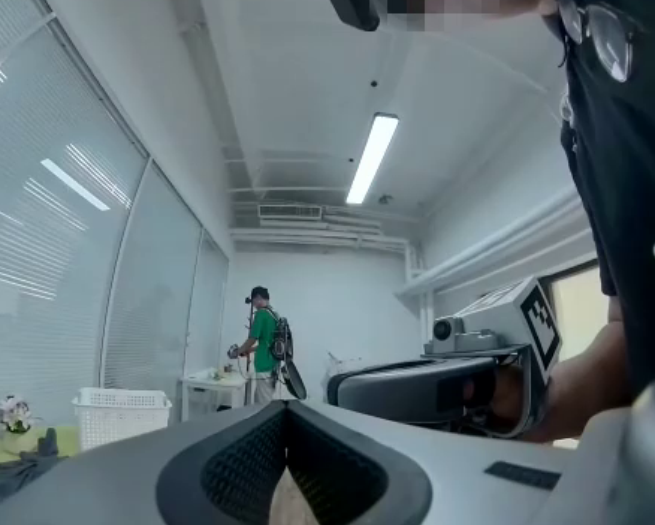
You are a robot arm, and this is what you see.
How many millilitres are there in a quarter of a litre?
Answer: There are 250 millilitres in a quarter of a litre.
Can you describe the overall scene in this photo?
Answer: The photo shows a bright room with white walls, pipes and a glass partition along the left side. A person wearing equipment on their back stands near a small table at the far end, while another person is partly visible close up on the right. Gripper parts fill the bottom of the view.
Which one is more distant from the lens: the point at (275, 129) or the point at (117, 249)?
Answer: the point at (275, 129)
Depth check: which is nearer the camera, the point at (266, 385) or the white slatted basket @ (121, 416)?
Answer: the white slatted basket @ (121, 416)
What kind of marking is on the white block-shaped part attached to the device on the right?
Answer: It has a black-and-white square pattern, like a coded tag.
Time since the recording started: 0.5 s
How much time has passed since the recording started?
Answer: 0.5 seconds have passed since the recording started.
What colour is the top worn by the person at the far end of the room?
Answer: Green
